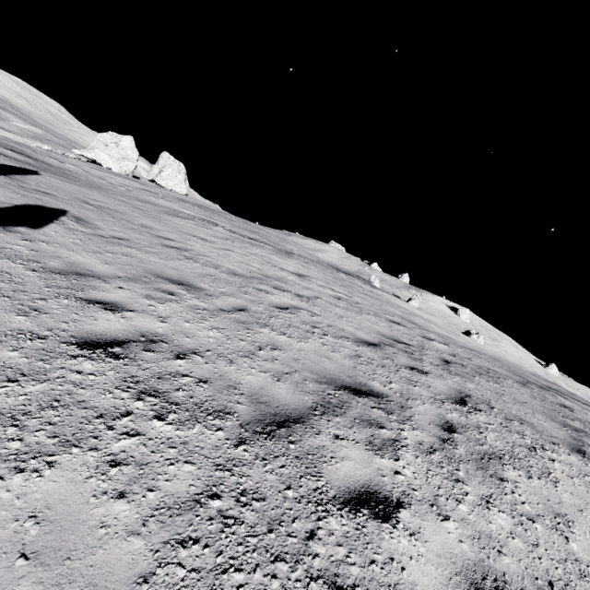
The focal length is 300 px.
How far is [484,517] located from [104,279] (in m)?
6.06

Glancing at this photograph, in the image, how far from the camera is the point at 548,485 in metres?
3.92

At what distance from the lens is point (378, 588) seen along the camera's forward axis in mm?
2037

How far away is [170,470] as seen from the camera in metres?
2.29

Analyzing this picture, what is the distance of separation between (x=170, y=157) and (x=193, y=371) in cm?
6108

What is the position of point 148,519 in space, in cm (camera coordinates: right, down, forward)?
(-96, 147, 193)

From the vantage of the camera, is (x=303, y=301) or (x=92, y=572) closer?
(x=92, y=572)

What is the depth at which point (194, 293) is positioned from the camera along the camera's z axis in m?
5.90

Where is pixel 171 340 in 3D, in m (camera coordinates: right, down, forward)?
(-1.68, 0.62, 4.02)

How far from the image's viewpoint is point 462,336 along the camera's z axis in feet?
56.1

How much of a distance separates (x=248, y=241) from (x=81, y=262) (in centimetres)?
1051

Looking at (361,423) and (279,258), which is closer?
(361,423)

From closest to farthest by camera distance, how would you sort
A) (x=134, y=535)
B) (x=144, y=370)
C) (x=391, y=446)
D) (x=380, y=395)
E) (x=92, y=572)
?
1. (x=92, y=572)
2. (x=134, y=535)
3. (x=144, y=370)
4. (x=391, y=446)
5. (x=380, y=395)

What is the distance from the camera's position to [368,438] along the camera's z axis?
3527 mm

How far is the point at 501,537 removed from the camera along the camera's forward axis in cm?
283

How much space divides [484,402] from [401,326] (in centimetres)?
447

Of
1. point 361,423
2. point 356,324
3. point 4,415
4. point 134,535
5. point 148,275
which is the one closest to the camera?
point 134,535

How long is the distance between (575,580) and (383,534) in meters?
1.92

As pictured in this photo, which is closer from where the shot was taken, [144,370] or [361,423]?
[144,370]

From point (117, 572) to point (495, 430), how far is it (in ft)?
17.9

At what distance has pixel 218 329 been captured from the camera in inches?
190

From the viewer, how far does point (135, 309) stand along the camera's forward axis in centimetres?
445

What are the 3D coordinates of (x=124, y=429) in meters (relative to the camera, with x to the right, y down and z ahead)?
(-1.44, 1.13, 2.49)
